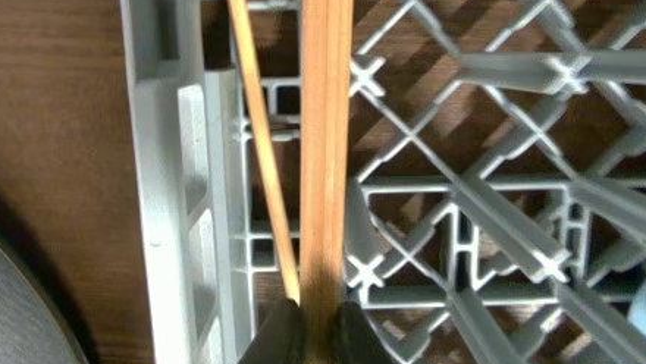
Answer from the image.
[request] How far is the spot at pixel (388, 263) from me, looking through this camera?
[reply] The depth is 21.9cm.
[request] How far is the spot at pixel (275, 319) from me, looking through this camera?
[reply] The depth is 8.4cm.
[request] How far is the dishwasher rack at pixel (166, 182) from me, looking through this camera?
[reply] The depth is 12.3cm.
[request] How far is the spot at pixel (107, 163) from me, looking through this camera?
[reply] The depth is 22.4cm.
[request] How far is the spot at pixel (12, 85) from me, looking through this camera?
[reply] The depth is 21.4cm.
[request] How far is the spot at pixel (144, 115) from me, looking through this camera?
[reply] The depth is 11.8cm.
